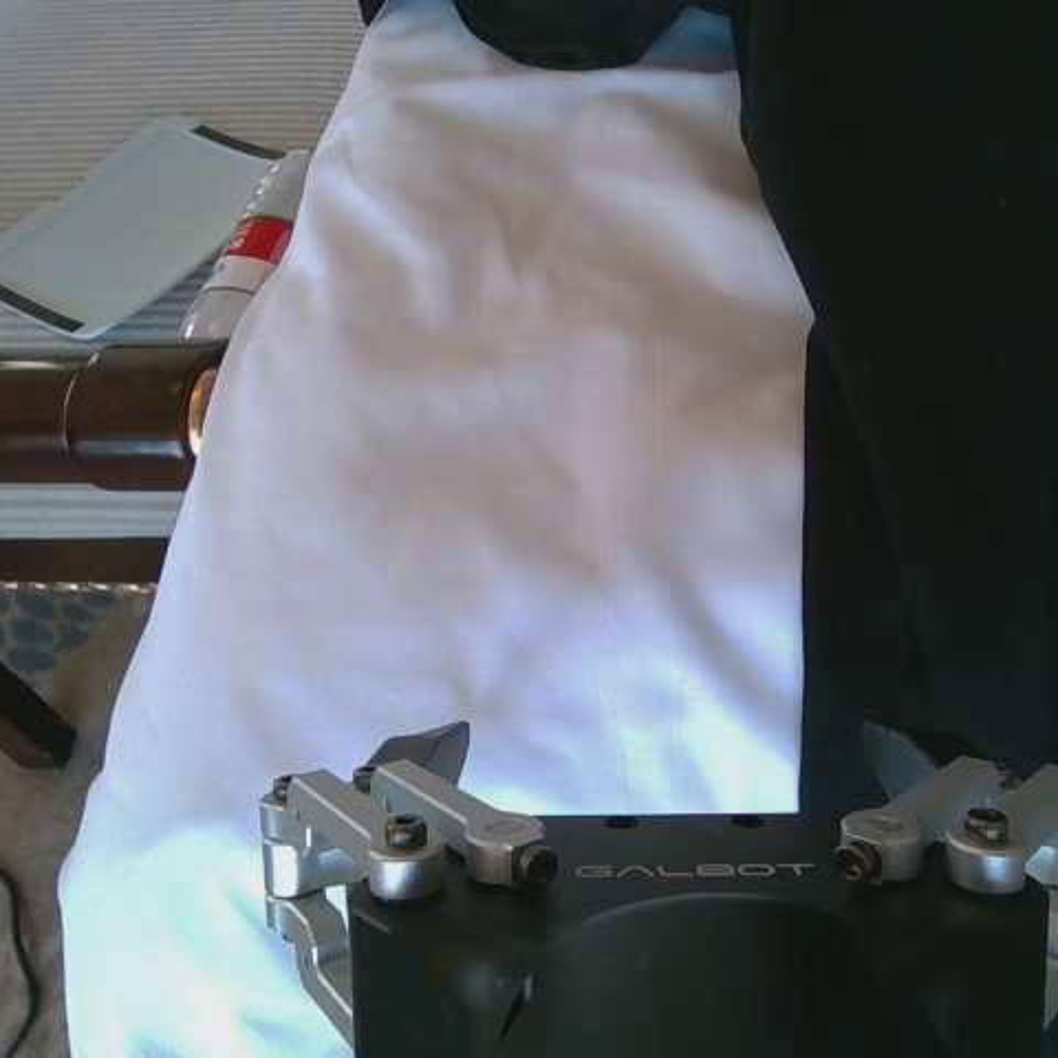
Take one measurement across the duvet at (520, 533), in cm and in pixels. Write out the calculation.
Physical span: about 19.4 cm
Edge pixels: (177, 527), (801, 539)
Span in pixels = sqrt((801 - 177)^2 + (539 - 527)^2) = 624 px
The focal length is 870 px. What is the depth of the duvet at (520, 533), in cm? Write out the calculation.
Depth = focal length * physical span / span in pixels = 870 * 19.4 / 624 = 27.0 cm
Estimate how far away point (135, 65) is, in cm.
68.0
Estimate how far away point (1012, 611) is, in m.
0.232
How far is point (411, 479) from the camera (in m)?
0.259
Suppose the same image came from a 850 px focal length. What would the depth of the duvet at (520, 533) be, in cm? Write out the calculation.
Depth = focal length * physical span / span in pixels = 850 * 19.4 / 624 = 26.4 cm
